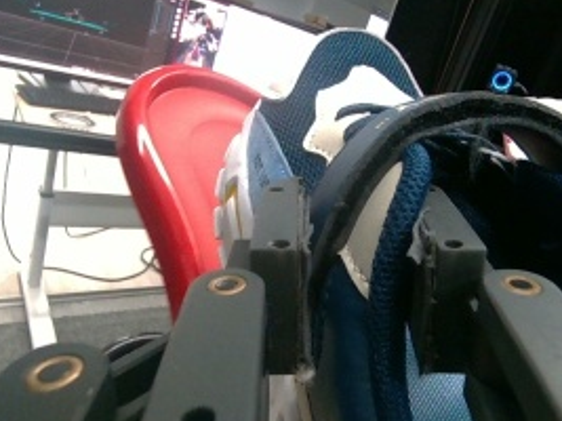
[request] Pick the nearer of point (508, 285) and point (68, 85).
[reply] point (508, 285)
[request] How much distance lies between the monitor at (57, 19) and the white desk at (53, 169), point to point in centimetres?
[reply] 46.1
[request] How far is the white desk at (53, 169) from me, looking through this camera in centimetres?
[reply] 155.6
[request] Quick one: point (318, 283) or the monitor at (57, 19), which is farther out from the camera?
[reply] monitor at (57, 19)
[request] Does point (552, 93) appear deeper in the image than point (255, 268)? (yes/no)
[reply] yes
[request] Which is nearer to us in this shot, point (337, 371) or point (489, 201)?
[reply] point (337, 371)
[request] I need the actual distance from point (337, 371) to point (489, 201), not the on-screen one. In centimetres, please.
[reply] 7.7
